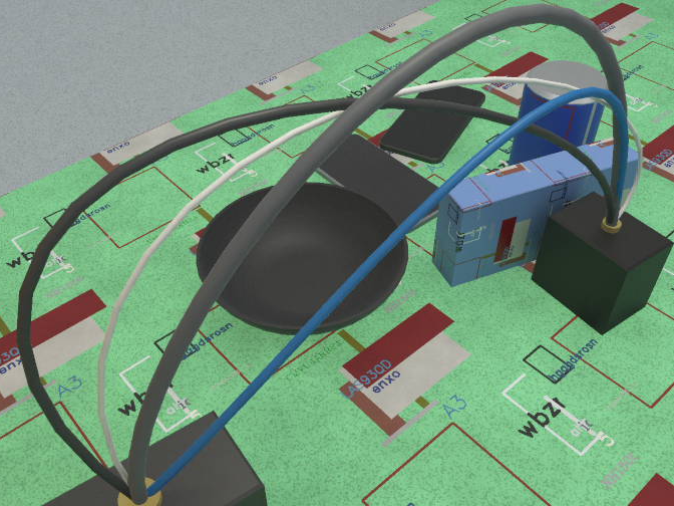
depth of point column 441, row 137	753mm.
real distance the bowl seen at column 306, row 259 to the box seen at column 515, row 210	185mm.
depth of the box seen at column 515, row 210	569mm.
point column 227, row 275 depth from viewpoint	296mm.
